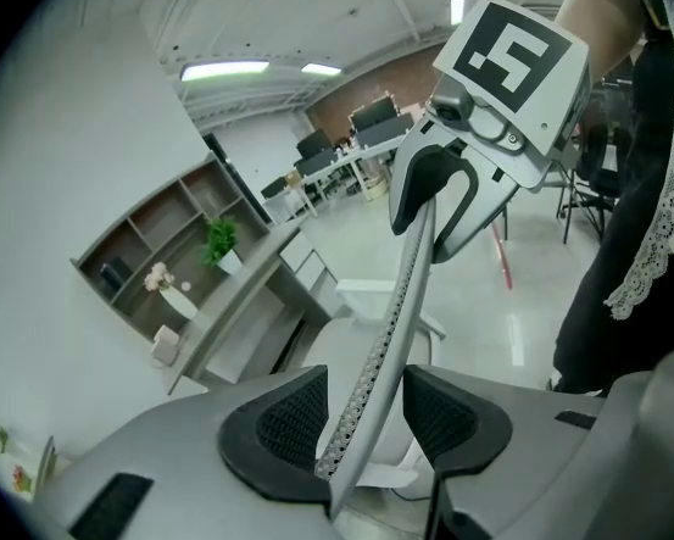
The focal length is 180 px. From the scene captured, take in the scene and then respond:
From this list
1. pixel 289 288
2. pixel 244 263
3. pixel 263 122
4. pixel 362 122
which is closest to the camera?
pixel 244 263

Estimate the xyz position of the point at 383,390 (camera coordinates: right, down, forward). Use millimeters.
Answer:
(21, 58, 76)

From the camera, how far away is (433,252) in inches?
5.68

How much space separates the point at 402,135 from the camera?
1988 millimetres

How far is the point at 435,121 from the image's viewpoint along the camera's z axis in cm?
11.0

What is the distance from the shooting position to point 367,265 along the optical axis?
167.9 centimetres

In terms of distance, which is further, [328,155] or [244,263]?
[328,155]

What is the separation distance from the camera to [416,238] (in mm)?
139

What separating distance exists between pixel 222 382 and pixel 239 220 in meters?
0.93

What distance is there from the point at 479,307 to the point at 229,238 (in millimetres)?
1364

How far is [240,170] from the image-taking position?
3.72m

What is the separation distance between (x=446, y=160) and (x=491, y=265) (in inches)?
47.44

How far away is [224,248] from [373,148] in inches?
94.06

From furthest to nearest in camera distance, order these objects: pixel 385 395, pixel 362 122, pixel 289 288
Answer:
pixel 362 122, pixel 289 288, pixel 385 395

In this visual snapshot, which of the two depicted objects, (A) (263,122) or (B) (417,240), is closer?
(B) (417,240)

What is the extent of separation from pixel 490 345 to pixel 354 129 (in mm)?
2983

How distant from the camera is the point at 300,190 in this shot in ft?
11.45

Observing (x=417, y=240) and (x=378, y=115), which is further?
(x=378, y=115)

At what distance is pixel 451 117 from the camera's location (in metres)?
0.09

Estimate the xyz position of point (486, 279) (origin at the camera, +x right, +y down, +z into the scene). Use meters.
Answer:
(0.898, 0.052, 0.895)

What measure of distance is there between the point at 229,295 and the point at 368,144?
2.60 m

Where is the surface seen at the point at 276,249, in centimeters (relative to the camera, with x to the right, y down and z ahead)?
(-29.0, -9.9, 86.3)

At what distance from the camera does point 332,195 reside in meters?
4.41
